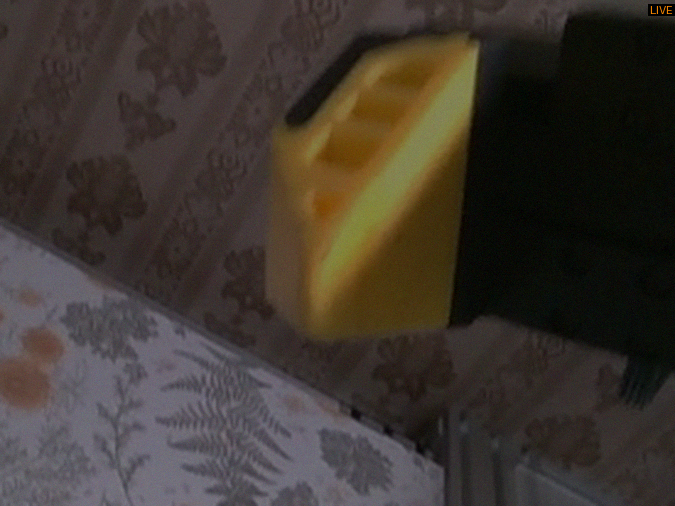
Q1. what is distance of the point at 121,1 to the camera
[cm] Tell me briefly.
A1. Roughly 66 centimeters from the viewpoint.

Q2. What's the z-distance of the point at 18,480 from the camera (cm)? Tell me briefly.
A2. 51 centimeters from the camera.

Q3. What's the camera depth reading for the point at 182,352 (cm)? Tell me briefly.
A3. It's 67 centimeters away.

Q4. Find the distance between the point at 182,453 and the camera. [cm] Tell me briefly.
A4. Maybe 60 centimeters.

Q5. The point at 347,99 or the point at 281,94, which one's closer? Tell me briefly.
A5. The point at 347,99 is closer.

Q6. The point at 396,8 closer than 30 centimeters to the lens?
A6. No

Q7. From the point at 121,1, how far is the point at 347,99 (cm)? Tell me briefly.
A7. Straight line: 53 centimeters.

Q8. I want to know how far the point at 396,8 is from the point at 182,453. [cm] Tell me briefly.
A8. Roughly 32 centimeters.

